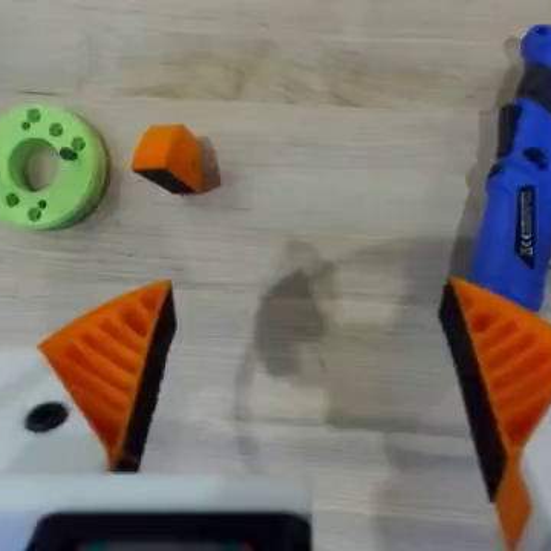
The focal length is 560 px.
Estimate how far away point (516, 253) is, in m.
0.343
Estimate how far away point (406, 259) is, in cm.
39.2
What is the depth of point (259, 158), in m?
0.400
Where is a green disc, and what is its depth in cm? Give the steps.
Pixel: (37, 127)
Opposite edges: (41, 104), (41, 228)
Size in the image = 228 − 104 = 124 px
Real size ≈ 8.7 cm
Depth = focal length × real size / size in the image = 560 × 8.7 / 124 = 39.3 cm
